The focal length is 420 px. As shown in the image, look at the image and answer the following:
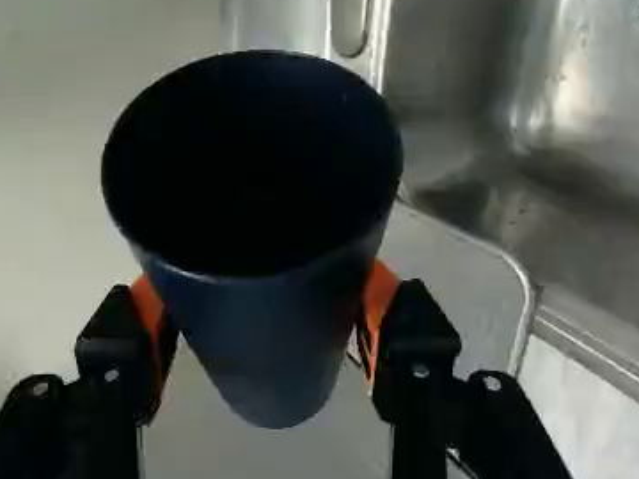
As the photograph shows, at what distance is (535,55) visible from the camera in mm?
476

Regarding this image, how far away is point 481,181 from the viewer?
46.0cm

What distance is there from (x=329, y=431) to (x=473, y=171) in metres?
0.314

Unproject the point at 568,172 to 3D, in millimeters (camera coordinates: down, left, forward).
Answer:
(-72, -260, 479)

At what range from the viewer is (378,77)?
16.28 inches

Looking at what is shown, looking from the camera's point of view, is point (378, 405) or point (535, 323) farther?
point (535, 323)

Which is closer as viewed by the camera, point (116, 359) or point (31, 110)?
point (116, 359)

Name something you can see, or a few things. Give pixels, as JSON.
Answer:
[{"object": "cup", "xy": [281, 359]}]

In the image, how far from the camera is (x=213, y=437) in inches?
17.87

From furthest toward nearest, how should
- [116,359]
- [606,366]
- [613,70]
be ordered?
[613,70]
[606,366]
[116,359]

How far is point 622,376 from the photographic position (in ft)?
1.091

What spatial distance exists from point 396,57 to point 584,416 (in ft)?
1.100

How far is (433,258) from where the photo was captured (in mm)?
426

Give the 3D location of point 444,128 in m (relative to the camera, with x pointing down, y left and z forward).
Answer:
(-0.124, -0.136, 0.480)

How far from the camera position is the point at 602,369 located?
0.341 meters

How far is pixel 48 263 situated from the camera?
45.0cm

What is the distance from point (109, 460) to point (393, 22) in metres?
0.401

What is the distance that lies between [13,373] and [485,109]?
63.7 cm
